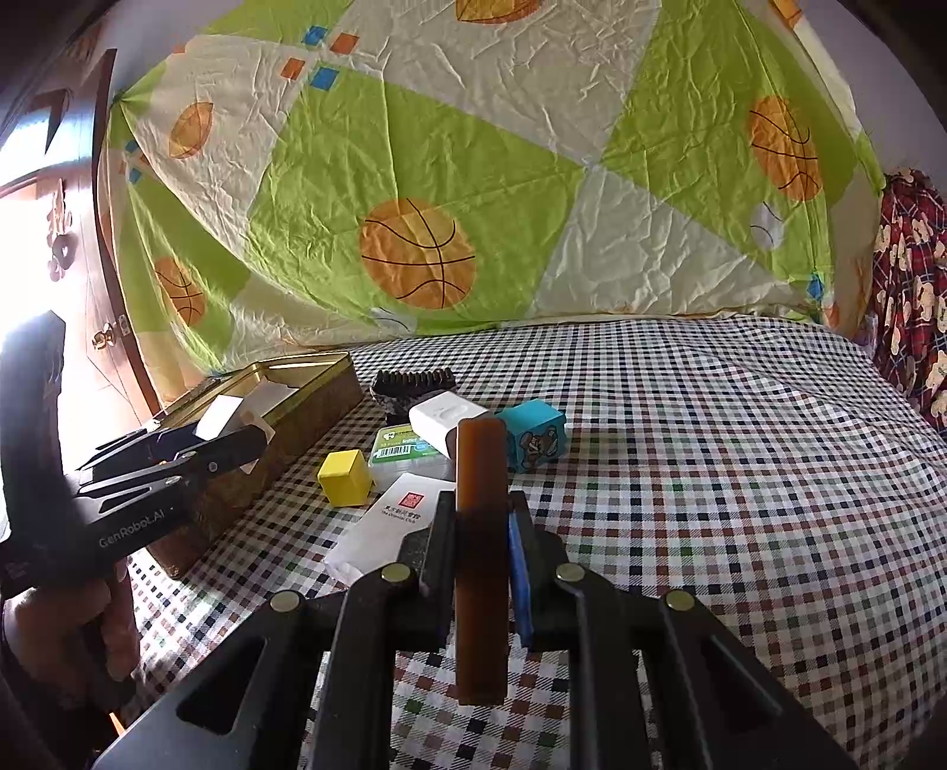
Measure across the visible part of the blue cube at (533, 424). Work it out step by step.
Real span ≈ 4.3 cm
Edges: (528, 401), (541, 463)
Apparent span = √((541 − 528)² + (463 − 401)²) = 63 px
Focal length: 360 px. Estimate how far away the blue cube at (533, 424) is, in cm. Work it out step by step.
Distance = focal length × real span / apparent span = 360 × 4.3 / 63 = 24.6 cm
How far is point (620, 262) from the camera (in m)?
0.40
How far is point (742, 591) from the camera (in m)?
0.12
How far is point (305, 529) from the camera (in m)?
0.21
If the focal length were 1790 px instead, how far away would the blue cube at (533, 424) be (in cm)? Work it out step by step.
Distance = focal length × real span / apparent span = 1790 × 4.3 / 63 = 122.2 cm
